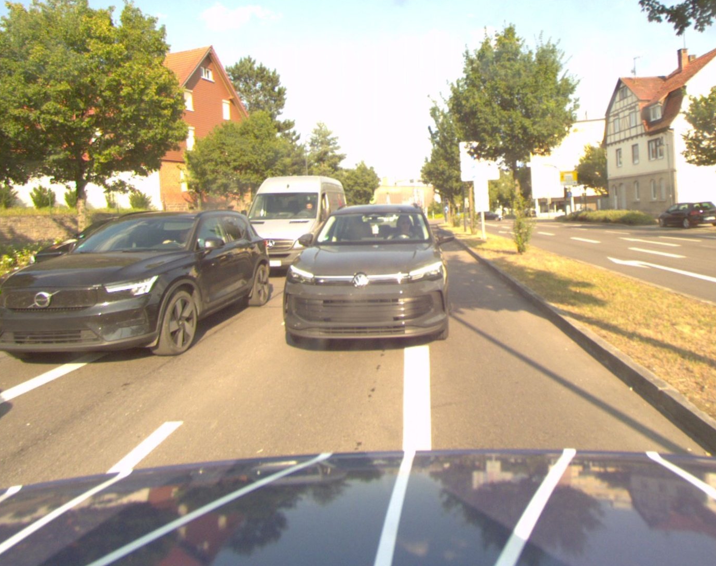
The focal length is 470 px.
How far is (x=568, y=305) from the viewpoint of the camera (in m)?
6.95

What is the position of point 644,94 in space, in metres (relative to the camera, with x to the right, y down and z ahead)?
(22.46, -14.54, 32.84)

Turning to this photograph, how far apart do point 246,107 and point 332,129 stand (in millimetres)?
10205

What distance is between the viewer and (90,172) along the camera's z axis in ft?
51.6

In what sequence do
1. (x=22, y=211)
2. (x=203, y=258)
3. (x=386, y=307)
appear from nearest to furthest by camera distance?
(x=386, y=307) → (x=203, y=258) → (x=22, y=211)

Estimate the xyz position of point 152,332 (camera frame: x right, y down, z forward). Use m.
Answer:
(-2.01, 0.45, 5.13)

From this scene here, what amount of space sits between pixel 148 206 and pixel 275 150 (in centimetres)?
1162

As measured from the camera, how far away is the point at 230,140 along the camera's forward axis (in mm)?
24364

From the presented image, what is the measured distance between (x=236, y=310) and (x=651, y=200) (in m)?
35.4

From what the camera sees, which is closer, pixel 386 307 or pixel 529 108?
pixel 386 307

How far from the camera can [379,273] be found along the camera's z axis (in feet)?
16.5

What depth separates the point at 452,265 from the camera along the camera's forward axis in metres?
13.8

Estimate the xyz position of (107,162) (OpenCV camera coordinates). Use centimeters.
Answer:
(-794, -397, 1586)

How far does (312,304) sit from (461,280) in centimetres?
654

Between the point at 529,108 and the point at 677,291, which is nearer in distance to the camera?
the point at 677,291

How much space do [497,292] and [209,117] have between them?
111 ft

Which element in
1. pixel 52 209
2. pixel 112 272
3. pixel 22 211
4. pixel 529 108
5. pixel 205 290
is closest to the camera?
pixel 112 272

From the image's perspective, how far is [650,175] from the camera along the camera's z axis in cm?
3283

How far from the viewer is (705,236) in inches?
777

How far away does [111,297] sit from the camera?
494cm

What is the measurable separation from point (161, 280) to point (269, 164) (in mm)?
21144

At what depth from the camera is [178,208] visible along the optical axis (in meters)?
34.5

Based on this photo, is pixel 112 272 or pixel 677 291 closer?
pixel 112 272
